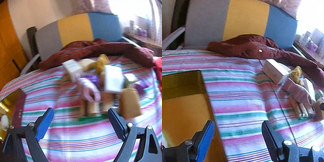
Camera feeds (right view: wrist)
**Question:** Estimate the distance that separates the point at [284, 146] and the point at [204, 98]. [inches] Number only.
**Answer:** 9.5

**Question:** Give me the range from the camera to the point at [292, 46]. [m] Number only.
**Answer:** 1.034

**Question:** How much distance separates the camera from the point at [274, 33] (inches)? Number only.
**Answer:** 36.6

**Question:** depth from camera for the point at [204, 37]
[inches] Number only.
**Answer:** 33.6

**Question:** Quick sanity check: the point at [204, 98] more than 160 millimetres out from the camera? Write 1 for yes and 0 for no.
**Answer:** 1

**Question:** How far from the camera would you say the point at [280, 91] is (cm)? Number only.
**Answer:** 36.4

